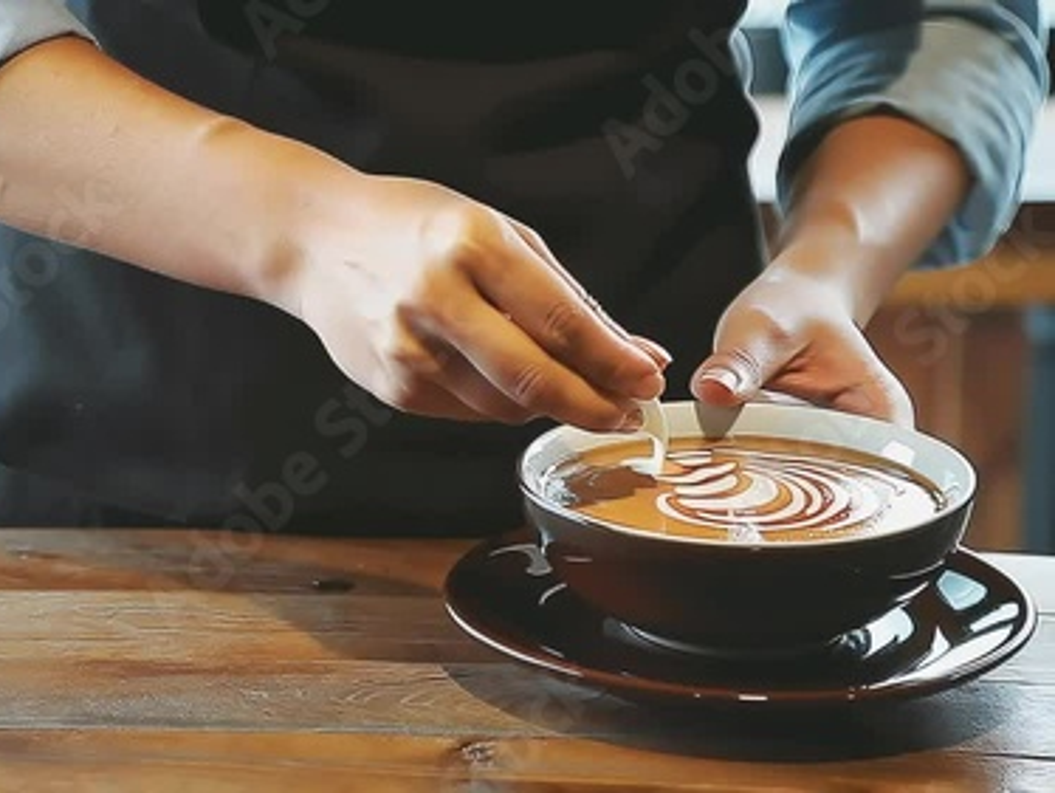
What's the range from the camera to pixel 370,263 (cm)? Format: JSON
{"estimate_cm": 94.6}
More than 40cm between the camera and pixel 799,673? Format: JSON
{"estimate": true}
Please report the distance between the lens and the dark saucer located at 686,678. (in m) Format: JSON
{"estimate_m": 0.943}
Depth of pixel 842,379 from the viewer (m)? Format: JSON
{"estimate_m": 1.116}
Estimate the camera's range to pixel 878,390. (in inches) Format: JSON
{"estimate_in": 43.8}
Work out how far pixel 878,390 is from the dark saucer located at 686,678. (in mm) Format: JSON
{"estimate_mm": 210}
